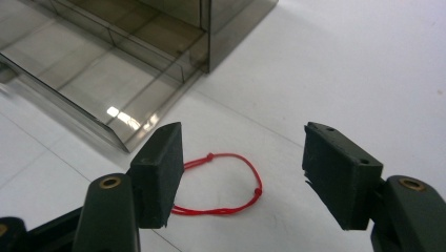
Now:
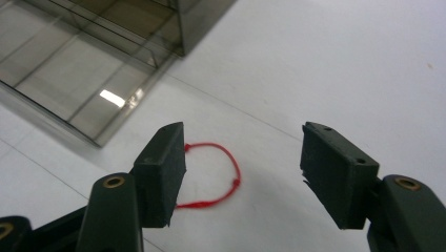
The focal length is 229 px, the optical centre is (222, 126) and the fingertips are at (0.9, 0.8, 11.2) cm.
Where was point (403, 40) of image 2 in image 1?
[412, 67]
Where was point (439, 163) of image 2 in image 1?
out of view
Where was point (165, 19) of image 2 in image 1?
[195, 39]
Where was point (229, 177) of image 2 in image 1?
[251, 187]
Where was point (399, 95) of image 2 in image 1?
[411, 117]
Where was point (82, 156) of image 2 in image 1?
[111, 160]
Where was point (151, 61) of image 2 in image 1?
[180, 77]
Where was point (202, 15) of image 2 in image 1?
[227, 36]
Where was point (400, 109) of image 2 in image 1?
[413, 131]
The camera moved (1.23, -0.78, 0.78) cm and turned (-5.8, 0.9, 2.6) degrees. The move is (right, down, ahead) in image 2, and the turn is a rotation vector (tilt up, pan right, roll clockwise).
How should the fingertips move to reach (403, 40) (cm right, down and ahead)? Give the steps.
In image 1: (412, 67)
Lens distortion: small
Without the rotation = (412, 67) rotated by (5.8, -0.9, -2.6) degrees = (409, 34)
Disparity in x = 409 - 403 = 6 px, too small to triangulate
Estimated depth ~ 19.1 cm
Right of the camera ~ 15.3 cm
Down from the camera ~ -7.3 cm
From the fingertips = (right, down, depth) - fingertips = (15.3, -7.3, 19.1) - (0.9, 0.8, 11.2) = (14.4, -8.1, 7.9) cm
Between the fingers? no
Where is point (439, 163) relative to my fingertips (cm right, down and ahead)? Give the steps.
In image 1: out of view, so can't triangulate
Estimated depth ~ 14.3 cm
Right of the camera = (x - centre x) * depth / focal length = (439 - 222) * 14.3 / 229 = 13.6 cm
Down from the camera = (y - centre y) * depth / focal length = (163 - 126) * 14.3 / 229 = 2.3 cm
From the fingertips = (right, down, depth) - fingertips = (13.6, 2.3, 14.3) - (0.9, 0.8, 11.2) = (12.7, 1.5, 3.1) cm
Between the fingers? no
